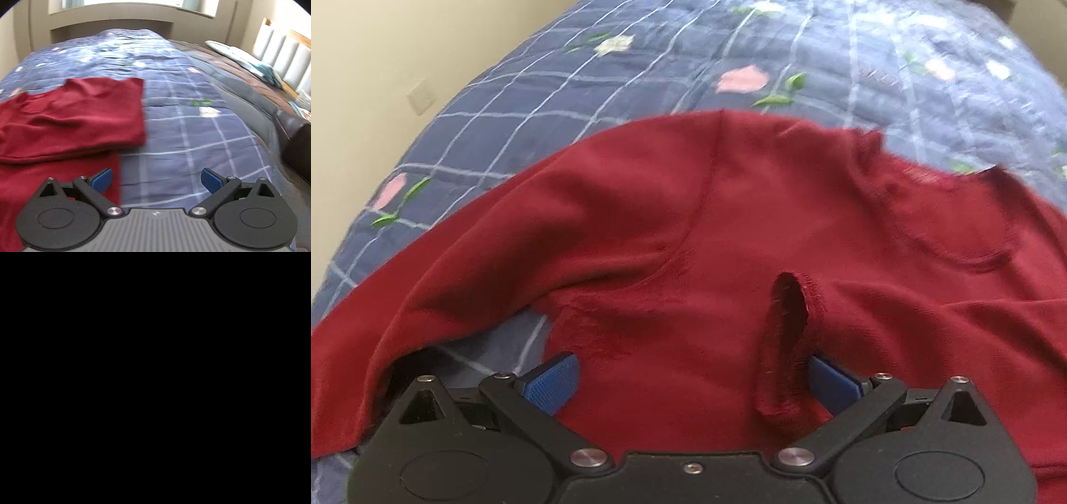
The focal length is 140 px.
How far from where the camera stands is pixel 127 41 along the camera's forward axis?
66.6 cm

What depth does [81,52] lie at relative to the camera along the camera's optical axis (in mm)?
552

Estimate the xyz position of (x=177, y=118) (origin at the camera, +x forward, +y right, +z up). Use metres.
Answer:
(0.254, 0.037, 0.027)

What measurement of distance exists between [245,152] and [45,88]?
0.520 m

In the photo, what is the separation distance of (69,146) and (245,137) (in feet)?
0.955

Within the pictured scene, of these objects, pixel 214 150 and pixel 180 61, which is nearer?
pixel 214 150

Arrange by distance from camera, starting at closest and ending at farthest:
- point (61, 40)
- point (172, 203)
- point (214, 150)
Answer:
point (172, 203) < point (214, 150) < point (61, 40)

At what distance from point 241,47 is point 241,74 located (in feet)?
4.438

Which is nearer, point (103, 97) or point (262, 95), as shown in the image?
point (103, 97)

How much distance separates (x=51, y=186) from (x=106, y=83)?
0.856ft

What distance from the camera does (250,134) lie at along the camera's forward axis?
0.238 m

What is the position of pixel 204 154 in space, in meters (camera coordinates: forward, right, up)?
(0.206, 0.071, -0.031)

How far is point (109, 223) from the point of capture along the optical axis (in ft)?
0.153

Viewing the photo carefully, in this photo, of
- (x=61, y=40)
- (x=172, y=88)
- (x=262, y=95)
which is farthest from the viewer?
(x=61, y=40)

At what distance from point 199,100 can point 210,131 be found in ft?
0.314

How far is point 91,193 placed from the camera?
0.068 m

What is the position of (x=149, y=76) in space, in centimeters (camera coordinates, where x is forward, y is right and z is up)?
(35.6, -2.0, 15.1)

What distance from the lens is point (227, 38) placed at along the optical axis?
137.5 centimetres

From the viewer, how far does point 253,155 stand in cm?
20.6

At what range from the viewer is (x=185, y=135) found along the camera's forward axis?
22.7 cm

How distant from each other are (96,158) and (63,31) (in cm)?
189.5

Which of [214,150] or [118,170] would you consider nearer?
[118,170]

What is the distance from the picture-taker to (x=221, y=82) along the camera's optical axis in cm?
50.2
